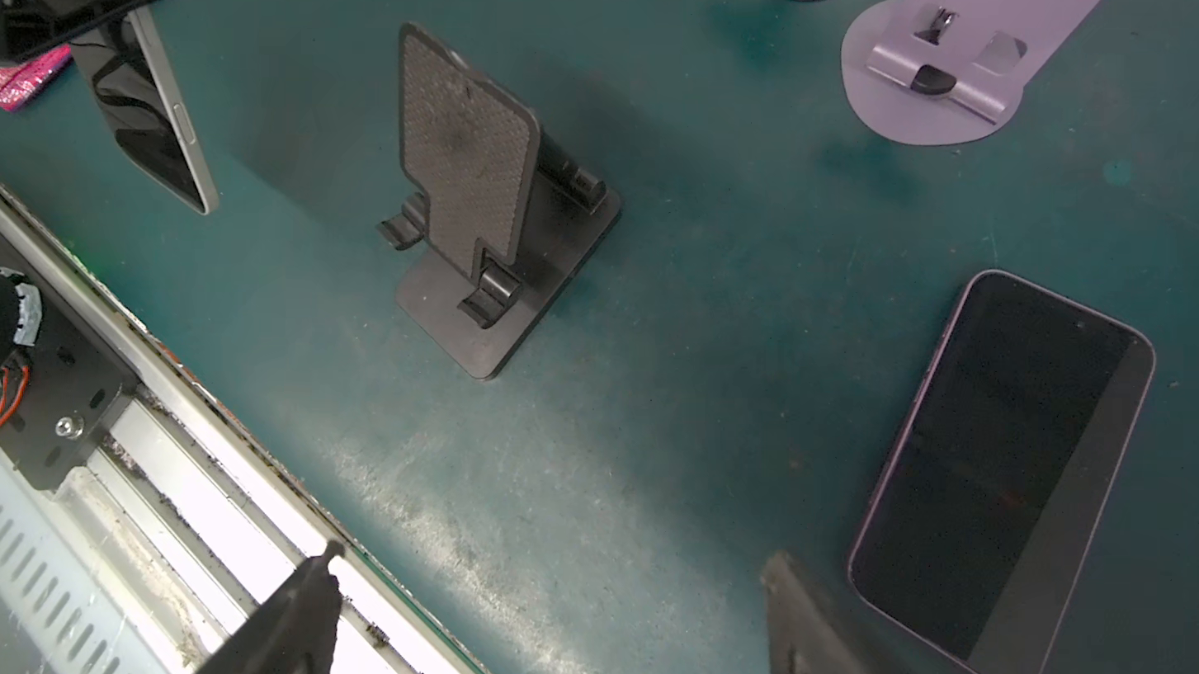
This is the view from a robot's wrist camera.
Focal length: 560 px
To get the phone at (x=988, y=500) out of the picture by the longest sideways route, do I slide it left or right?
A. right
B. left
B
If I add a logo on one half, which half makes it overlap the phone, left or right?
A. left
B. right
B
